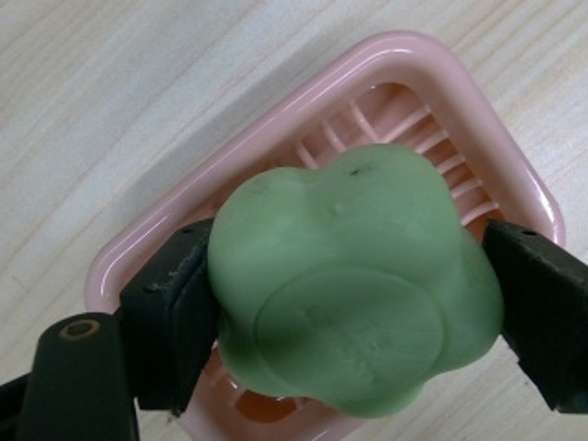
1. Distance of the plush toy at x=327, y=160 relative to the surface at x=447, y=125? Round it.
I'd need a view that shows the plush toy, and this one doesn't.
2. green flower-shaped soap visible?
Yep.
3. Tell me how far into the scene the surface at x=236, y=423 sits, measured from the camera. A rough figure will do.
129 millimeters.
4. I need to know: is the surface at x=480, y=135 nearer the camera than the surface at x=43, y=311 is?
Yep.
